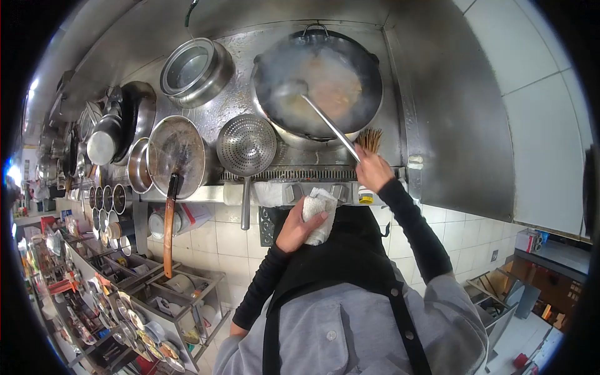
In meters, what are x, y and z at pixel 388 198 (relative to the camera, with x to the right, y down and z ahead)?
(0.197, 0.014, 0.422)

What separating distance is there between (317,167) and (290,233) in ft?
1.490

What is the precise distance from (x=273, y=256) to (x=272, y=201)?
362mm

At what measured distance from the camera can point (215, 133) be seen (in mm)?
784

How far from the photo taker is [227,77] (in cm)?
74.1

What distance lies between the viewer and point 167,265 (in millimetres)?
580

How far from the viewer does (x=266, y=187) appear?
717 millimetres

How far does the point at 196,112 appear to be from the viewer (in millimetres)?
776

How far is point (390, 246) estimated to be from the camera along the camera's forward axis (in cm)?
151.2

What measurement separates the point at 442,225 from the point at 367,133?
56.81 inches

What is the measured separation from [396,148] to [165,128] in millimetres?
931

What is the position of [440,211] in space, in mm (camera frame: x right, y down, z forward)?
(1264, 181, 1467)

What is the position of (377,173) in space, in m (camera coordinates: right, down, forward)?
(0.167, -0.044, 0.424)

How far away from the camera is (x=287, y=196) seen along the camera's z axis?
27.92 inches

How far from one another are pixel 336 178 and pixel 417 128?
1.371 ft

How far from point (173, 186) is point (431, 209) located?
1.847m

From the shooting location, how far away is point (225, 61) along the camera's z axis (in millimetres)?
701

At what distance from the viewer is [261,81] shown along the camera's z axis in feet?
1.774
